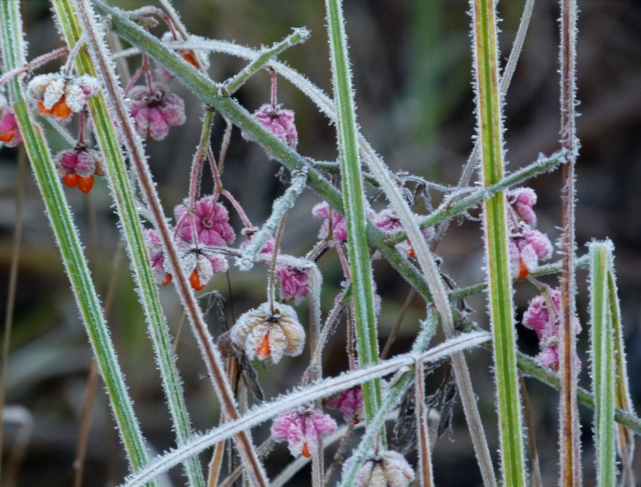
Looking through the camera, the pink seed pod near [302, 430] is about 232 millimeters away.
The surface at [65, 97] sits 224 millimeters from the camera.
From the lens, the surface at [395, 250] is about 232 millimeters away.
The direct distance between the surface at [499, 279] and the pink seed pod near [302, 430] works out to 50 millimeters.
The range from the camera to the surface at [359, 228] is 227 millimeters.
In this image, the depth of the surface at [499, 279] is roughly 220 millimeters.
